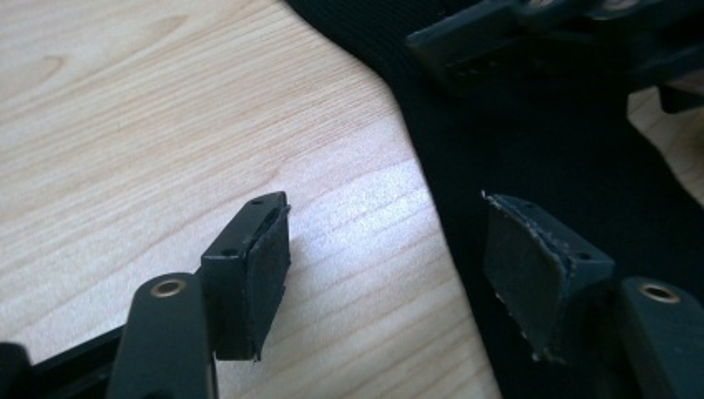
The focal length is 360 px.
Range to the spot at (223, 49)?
The spot at (223, 49) sits about 14.9 cm away.
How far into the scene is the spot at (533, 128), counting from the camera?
It's about 11.7 cm away.
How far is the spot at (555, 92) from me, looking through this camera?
About 12.7 cm.
